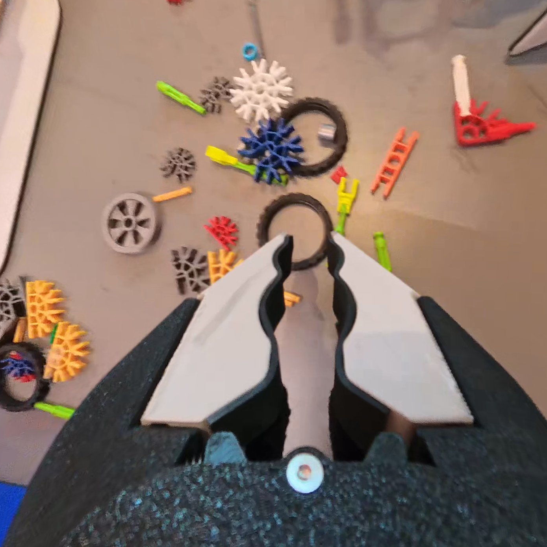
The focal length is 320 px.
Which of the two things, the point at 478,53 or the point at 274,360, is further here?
the point at 478,53

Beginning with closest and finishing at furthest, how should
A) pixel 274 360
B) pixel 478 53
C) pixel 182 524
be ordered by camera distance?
1. pixel 182 524
2. pixel 274 360
3. pixel 478 53

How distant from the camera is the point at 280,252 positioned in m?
0.120

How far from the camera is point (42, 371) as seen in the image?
0.739 ft

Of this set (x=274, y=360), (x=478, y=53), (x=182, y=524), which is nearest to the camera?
(x=182, y=524)

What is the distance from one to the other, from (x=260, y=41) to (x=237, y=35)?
0.056 ft

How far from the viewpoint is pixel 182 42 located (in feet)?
0.705

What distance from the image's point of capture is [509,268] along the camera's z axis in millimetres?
149

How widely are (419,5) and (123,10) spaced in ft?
0.640

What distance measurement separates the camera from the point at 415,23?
16.9 centimetres

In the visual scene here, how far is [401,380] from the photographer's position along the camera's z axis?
0.222 ft

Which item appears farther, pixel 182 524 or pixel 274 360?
pixel 274 360

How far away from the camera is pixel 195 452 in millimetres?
63

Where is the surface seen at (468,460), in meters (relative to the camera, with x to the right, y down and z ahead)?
(0.035, 0.033, 0.053)

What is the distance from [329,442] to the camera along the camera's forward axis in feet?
0.570

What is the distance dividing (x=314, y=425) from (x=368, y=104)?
185mm

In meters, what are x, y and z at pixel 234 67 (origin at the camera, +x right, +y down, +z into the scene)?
(-0.022, -0.129, 0.203)

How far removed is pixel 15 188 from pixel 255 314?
24.2 centimetres

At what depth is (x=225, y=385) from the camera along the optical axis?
0.072 meters

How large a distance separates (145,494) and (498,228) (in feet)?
0.588

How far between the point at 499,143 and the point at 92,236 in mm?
253

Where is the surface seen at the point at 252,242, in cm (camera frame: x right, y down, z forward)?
(-1.1, -1.8, 19.3)
